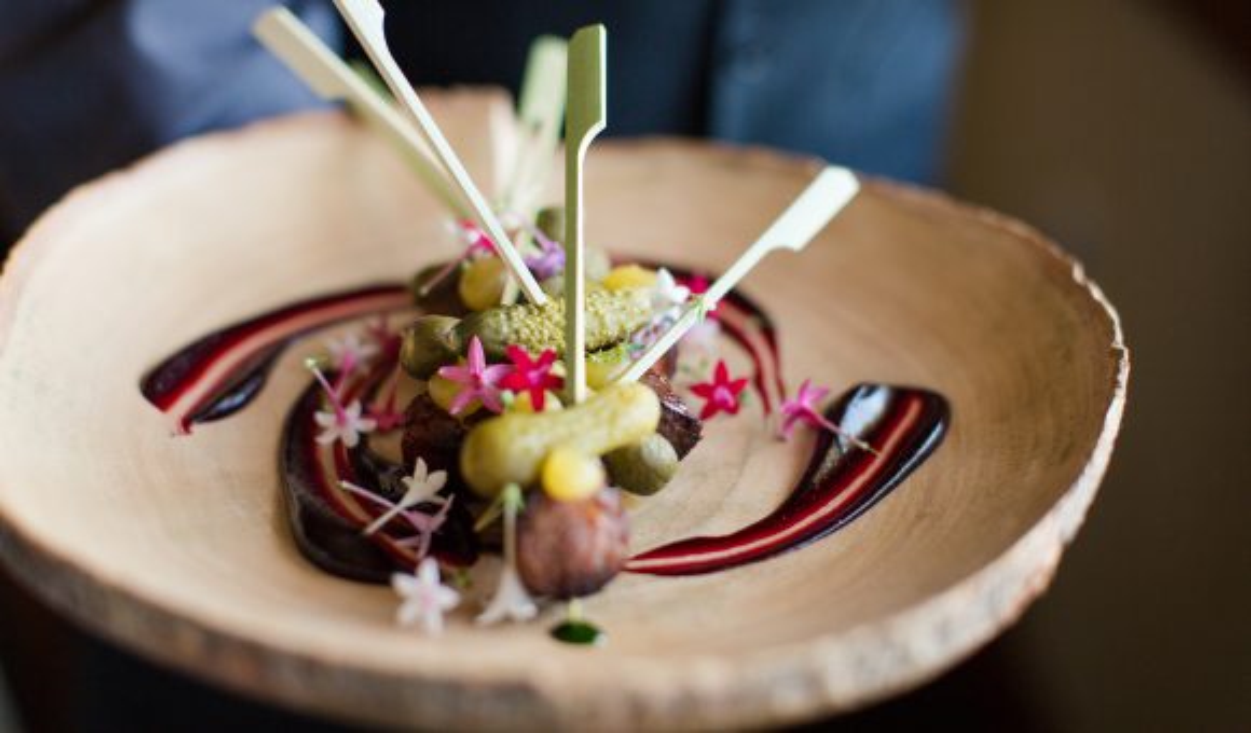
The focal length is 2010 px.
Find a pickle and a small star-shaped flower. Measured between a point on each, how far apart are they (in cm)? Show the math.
Pickle: at (555, 430), depth ≈ 40.3 cm
Small star-shaped flower: at (413, 494), depth ≈ 42.4 cm
Offset across the image ≈ 3.4 cm
Depth offset = 42.4 - 40.3 = 2.1 cm
Total distance = √(offset across the image² + depth offset²) = √(3.4² + 2.1²) = 4.0 cm
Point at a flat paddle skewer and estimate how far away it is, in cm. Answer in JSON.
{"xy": [574, 160], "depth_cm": 42.1}
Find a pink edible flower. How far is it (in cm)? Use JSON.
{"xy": [812, 415], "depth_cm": 47.2}
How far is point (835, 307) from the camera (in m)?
0.53
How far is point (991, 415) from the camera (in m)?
0.47
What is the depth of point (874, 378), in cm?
49.4
